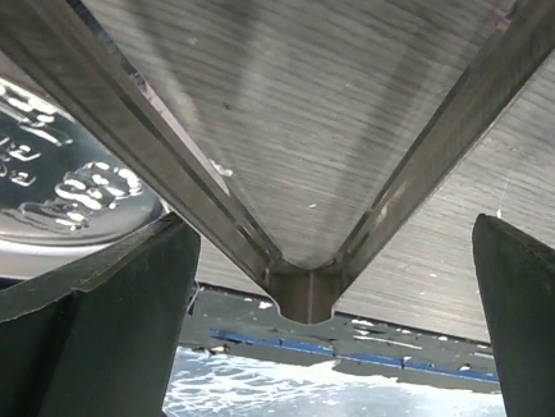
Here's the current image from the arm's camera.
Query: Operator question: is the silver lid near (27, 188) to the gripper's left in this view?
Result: yes
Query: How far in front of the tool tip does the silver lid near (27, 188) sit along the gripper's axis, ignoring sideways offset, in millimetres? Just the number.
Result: 19
